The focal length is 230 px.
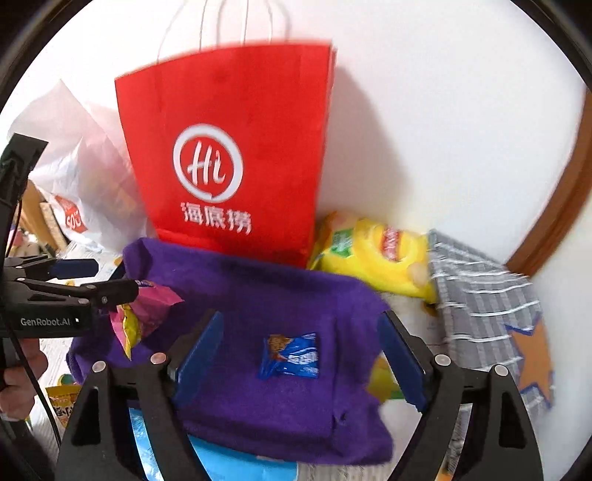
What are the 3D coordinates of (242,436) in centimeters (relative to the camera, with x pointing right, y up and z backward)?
(-5.4, -17.4, -15.8)

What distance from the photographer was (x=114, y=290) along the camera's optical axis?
11.9cm

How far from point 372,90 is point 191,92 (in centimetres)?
20.0

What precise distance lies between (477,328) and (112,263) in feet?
1.880

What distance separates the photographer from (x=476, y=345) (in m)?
0.214

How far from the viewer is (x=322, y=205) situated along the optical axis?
0.346 meters

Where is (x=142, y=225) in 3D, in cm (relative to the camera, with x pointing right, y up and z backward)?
(-24.7, 4.1, -29.3)

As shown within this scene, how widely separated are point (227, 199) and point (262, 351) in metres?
0.166

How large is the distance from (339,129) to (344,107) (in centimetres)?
3.0

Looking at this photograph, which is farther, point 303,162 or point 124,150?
point 124,150

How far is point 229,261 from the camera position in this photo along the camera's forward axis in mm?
278

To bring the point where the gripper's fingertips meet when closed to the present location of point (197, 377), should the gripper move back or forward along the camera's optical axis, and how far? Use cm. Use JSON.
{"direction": "back", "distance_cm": 5.8}

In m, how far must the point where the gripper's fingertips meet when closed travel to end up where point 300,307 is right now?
0.142

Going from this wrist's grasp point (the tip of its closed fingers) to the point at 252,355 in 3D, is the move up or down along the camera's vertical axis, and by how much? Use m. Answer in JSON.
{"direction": "down", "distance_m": 0.075}

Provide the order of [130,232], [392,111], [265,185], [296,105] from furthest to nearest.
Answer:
[130,232] → [392,111] → [265,185] → [296,105]

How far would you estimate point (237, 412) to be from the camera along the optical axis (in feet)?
0.580

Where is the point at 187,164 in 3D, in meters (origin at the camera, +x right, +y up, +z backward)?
(-0.117, 0.090, -0.203)

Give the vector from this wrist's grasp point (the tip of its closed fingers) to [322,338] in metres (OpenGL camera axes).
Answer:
(0.023, -0.060, -0.110)

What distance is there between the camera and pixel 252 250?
0.886 feet

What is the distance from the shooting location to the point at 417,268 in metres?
0.291

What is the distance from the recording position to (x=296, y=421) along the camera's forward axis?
0.175m

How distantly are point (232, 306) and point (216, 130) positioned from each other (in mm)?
197

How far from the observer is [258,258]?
0.910ft

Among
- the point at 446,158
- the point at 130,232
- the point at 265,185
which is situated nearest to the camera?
the point at 265,185

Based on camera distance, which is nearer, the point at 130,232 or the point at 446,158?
the point at 446,158

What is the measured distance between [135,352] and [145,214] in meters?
0.206

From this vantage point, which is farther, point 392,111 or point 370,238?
point 370,238
